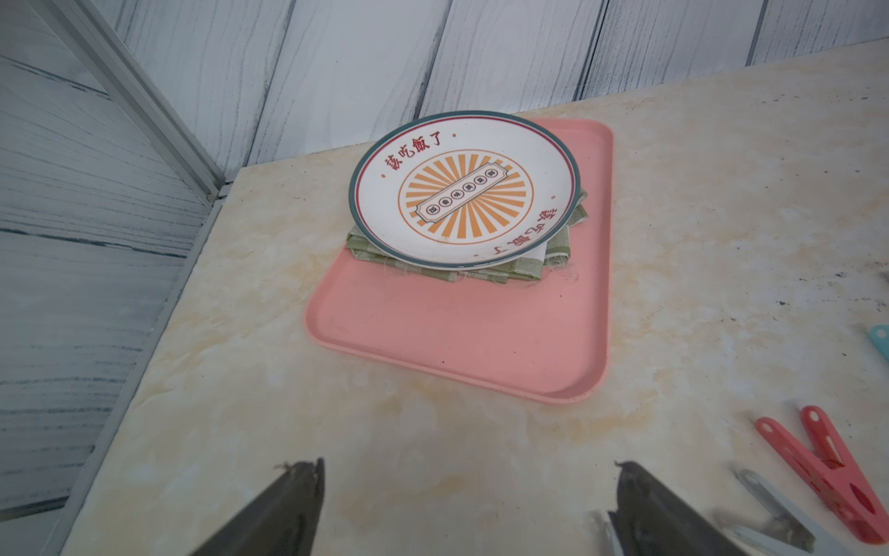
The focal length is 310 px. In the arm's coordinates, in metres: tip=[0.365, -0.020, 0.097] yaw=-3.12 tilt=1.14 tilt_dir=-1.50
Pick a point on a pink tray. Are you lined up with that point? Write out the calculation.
Pink tray: pixel (457, 337)
Going straight down, the gripper lands at: (472, 506)
Offset right in the picture ≈ -0.007 m
Offset up in the picture ≈ 0.094 m
Picture right, in the arm's axes = (cos(yaw), sin(yaw)) = (cos(-3.12), sin(-3.12)) = (-1.000, -0.022)
Picture up, in the arm's axes = (-sin(yaw), cos(yaw)) = (0.022, -1.000)
Move = offset right × picture right + offset up × picture up = -0.007 × (-1.000, -0.022) + 0.094 × (0.022, -1.000) = (0.009, -0.094) m
Target = tip + move = (0.365, -0.020) + (0.009, -0.094) = (0.374, -0.114) m
Distance to move = √(0.009² + (-0.094)²) = 0.094 m
Lined up (within 0.02 m)? 0.094 ≥ 0.02, so no
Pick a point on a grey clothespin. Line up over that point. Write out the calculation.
Grey clothespin: pixel (770, 501)
Going straight down, the gripper lands at: (472, 506)
Offset right in the picture ≈ 0.145 m
Offset up in the picture ≈ 0.000 m
Picture right, in the arm's axes = (cos(yaw), sin(yaw)) = (cos(-3.12), sin(-3.12)) = (-1.000, -0.022)
Picture up, in the arm's axes = (-sin(yaw), cos(yaw)) = (0.022, -1.000)
Move = offset right × picture right + offset up × picture up = 0.145 × (-1.000, -0.022) + 0.000 × (0.022, -1.000) = (-0.145, -0.003) m
Target = tip + move = (0.365, -0.020) + (-0.145, -0.003) = (0.220, -0.023) m
Distance to move = √((-0.145)² + (-0.003)²) = 0.145 m
Lined up before moving (within 0.02 m)? 0.145 ≥ 0.02, so no
